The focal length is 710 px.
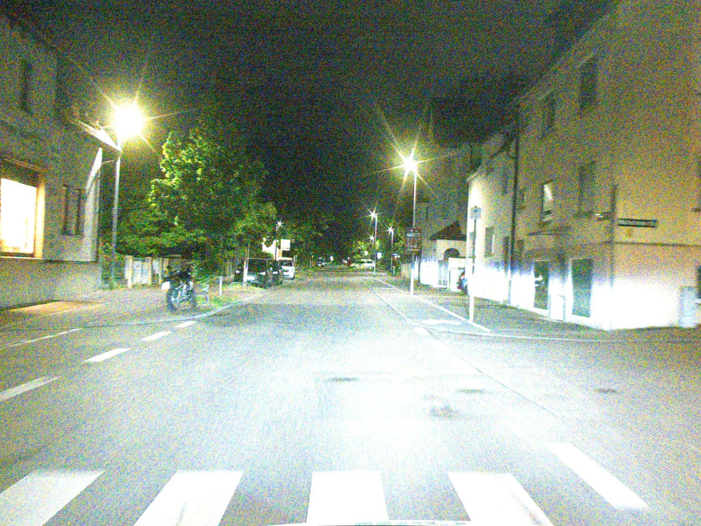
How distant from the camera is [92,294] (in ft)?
79.7

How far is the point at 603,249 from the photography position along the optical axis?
16.9 m

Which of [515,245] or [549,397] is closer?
[549,397]

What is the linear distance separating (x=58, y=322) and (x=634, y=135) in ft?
45.7

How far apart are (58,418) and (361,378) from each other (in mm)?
3837

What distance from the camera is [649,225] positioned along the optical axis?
648 inches

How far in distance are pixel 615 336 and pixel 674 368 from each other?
14.3ft

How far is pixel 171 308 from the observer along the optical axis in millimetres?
20800

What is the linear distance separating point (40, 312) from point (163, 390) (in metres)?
11.1

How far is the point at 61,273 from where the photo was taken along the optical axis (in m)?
21.9

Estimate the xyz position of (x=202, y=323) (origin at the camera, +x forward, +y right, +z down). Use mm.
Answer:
(17339, -3587, 1393)

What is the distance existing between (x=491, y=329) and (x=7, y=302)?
40.2 feet

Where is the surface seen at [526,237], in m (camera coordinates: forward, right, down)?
(24.15, 6.06, -0.83)

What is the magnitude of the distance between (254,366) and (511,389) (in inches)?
148

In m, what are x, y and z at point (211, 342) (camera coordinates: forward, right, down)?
(13.27, -2.58, 1.42)

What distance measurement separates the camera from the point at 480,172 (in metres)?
31.9

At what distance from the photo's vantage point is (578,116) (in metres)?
19.2

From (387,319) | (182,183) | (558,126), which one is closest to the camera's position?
(387,319)

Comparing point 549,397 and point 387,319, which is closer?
point 549,397

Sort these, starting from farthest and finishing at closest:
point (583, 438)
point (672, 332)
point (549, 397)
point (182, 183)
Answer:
point (182, 183) > point (672, 332) > point (549, 397) > point (583, 438)

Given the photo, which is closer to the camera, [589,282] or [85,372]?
[85,372]

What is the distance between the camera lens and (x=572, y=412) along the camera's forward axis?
24.2 feet

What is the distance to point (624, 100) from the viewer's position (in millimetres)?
16489
